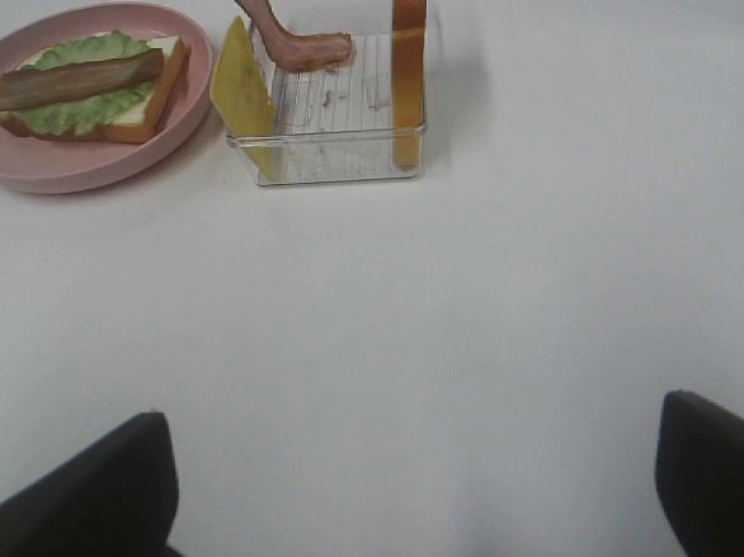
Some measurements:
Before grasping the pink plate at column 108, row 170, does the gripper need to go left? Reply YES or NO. YES.
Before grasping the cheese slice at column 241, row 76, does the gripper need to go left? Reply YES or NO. YES.
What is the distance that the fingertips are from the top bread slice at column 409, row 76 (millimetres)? Approximately 307 mm.
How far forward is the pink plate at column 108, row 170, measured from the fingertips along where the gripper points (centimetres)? Approximately 34.1 cm.
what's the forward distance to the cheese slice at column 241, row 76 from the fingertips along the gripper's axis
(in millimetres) Approximately 355 mm.
